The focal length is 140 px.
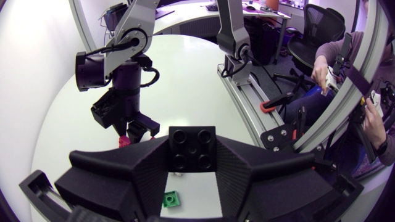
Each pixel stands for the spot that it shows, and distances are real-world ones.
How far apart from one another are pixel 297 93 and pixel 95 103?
168.3 centimetres

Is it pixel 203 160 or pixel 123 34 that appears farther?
pixel 123 34

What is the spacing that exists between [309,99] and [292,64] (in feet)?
4.79

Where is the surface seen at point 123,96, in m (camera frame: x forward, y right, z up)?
(0.221, -0.116, 0.006)

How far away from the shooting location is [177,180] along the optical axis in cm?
25.9

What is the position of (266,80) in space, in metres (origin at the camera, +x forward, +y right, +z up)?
(1.392, 0.841, 0.227)

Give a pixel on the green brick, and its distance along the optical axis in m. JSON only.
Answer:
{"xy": [172, 198], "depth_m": 0.220}

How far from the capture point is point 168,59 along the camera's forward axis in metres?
0.57

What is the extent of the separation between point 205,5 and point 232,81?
133.4 cm

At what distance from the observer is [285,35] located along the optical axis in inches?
66.13

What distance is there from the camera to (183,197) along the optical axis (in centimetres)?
23.3

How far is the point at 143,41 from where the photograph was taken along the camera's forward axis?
0.592ft

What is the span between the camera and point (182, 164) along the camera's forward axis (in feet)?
0.28

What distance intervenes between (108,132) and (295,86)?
160.0 centimetres

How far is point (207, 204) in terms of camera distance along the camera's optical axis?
21.8cm

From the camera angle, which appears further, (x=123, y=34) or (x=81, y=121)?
(x=81, y=121)

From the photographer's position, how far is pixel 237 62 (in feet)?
1.16

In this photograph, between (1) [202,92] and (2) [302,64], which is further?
(2) [302,64]
